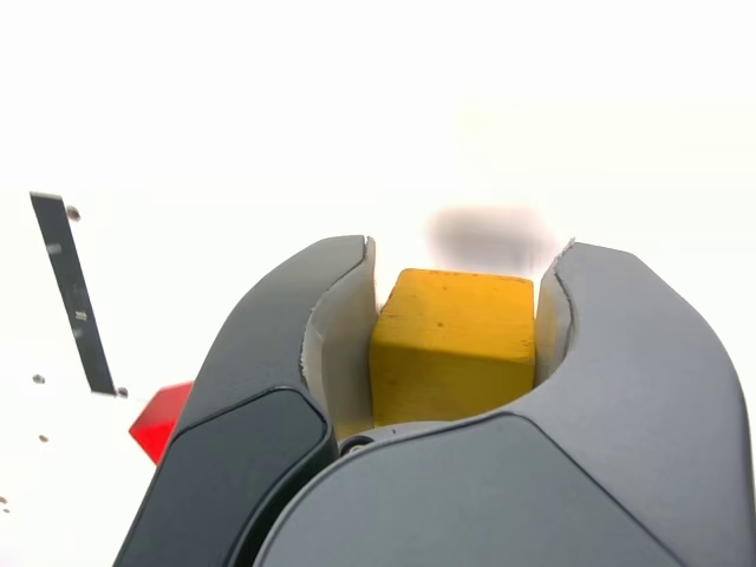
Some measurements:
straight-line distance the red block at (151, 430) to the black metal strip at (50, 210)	14.2 cm.
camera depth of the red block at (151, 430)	28.0 cm.
